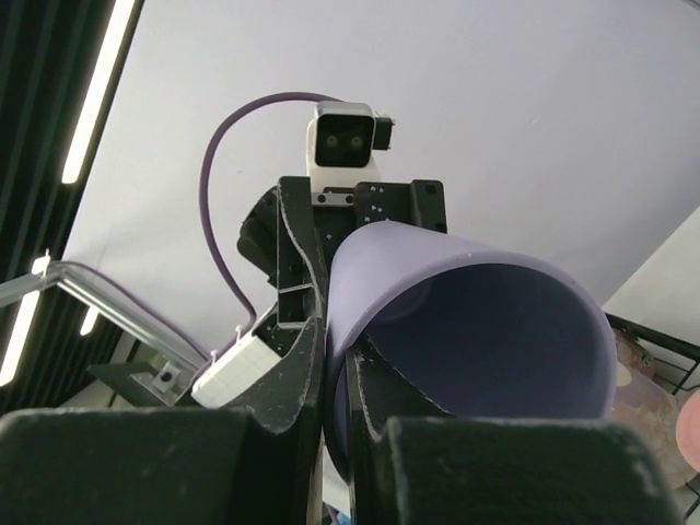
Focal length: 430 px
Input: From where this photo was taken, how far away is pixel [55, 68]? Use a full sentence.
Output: Pixel [55, 68] has a depth from the camera of 178.7 cm.
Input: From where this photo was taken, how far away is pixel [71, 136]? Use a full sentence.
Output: Pixel [71, 136] has a depth from the camera of 204.9 cm.
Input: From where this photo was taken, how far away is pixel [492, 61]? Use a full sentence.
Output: Pixel [492, 61] has a depth from the camera of 64.6 cm.
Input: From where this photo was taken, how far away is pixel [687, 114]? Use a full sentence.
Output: Pixel [687, 114] has a depth from the camera of 61.5 cm.
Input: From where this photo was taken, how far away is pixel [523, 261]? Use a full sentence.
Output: Pixel [523, 261] has a depth from the camera of 10.5 cm.
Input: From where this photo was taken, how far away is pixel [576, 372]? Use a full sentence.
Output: Pixel [576, 372] has a depth from the camera of 12.9 cm.
